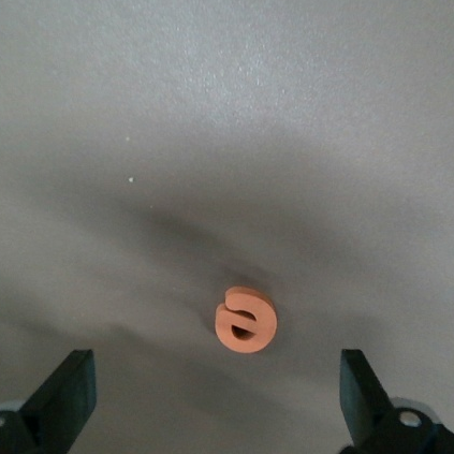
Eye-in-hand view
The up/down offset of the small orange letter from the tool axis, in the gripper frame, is 14 millimetres up.
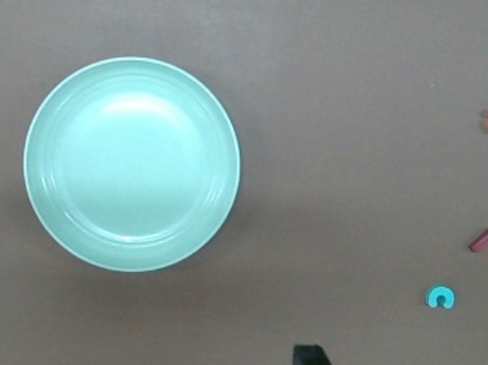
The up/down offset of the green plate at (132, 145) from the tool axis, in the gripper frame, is 25 millimetres up.
